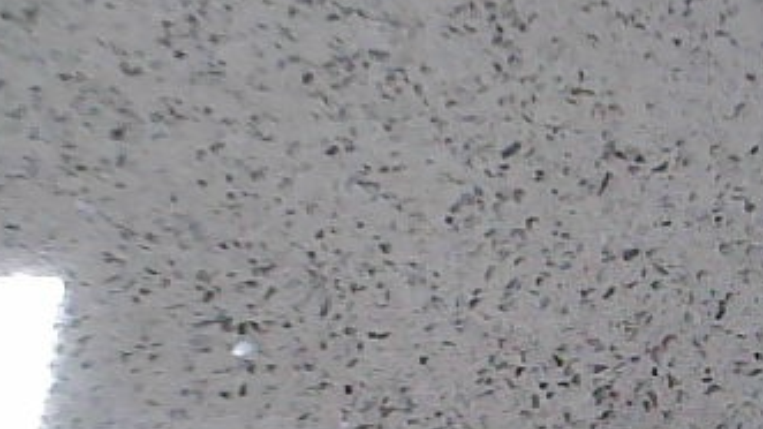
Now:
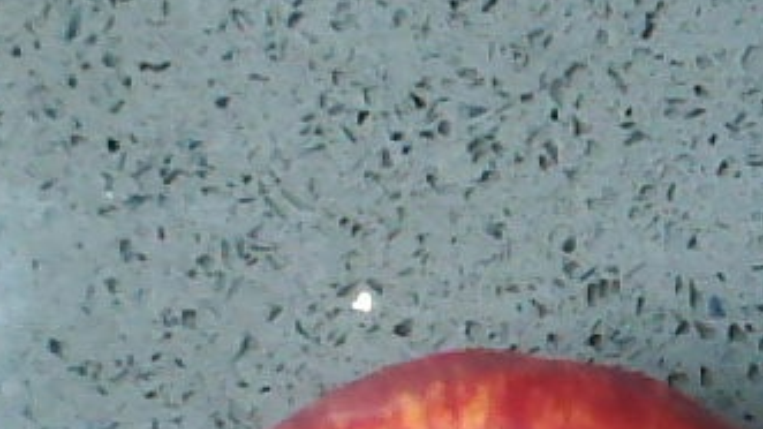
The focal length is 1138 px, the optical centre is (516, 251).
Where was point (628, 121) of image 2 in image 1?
[707, 377]
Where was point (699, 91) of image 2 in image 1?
[758, 356]
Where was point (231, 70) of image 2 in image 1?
[429, 338]
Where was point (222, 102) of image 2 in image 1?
[422, 360]
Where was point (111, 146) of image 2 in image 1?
[346, 390]
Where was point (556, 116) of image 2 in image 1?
[656, 373]
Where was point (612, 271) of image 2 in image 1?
out of view
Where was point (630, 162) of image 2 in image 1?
[709, 407]
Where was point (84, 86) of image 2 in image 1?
[329, 348]
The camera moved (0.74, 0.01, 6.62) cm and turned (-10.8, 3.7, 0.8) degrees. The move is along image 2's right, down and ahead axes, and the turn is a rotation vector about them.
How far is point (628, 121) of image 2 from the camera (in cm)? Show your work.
Same point in image 1: (707, 377)
Lens distortion: small
Without the rotation = (707, 377) rotated by (10.8, -3.7, -0.8) degrees = (632, 159)
Disparity in y = 159 − 121 = 38 px
Pixels from centre = 159 − 251 = -92 px
Depth = (focal length × move down − pixels from centre × move ahead) / disparity = (1138 × 0.01 − (-92) × 6.62) / 38 = (11.38 − (-609.04)) / 38 = 620.42 / 38 = 16.3 cm
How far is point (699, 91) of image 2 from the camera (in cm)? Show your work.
Same point in image 1: (758, 356)
Lens distortion: small
Without the rotation = (758, 356) rotated by (10.8, -3.7, -0.8) degrees = (682, 138)
Disparity in y = 138 − 91 = 47 px
Pixels from centre = 138 − 251 = -113 px
Depth = (focal length × move down − pixels from centre × move ahead) / disparity = (1138 × 0.01 − (-113) × 6.62) / 47 = (11.38 − (-748.06)) / 47 = 759.44 / 47 = 16.2 cm
